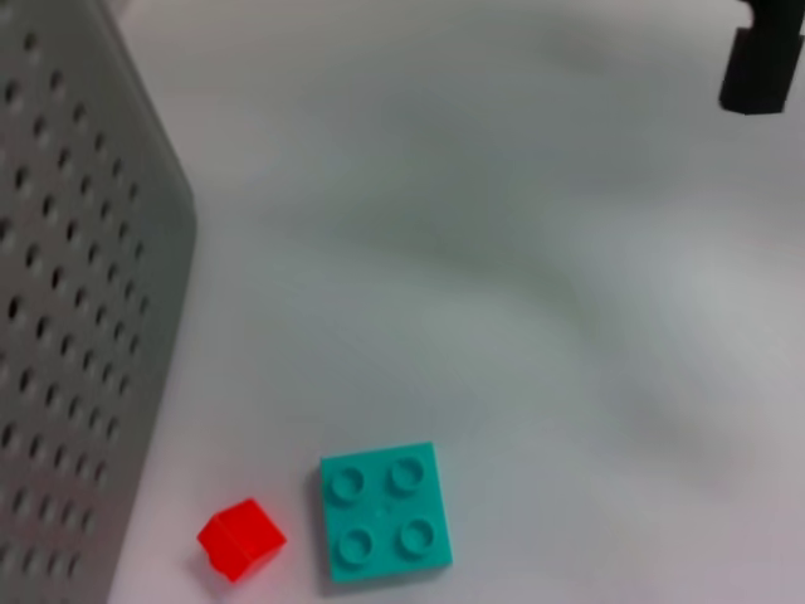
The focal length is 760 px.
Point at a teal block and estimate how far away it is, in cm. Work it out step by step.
Pixel: (384, 508)
Edges: (372, 451), (393, 578)
Size in the image = √((393 - 372)² + (578 - 451)²) = 129 px
True size ≈ 3.2 cm
Distance = focal length · true size / size in the image = 760 · 3.2 / 129 = 18.9 cm
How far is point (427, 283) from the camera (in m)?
0.231
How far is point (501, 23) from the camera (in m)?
0.266
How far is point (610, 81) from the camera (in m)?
0.255
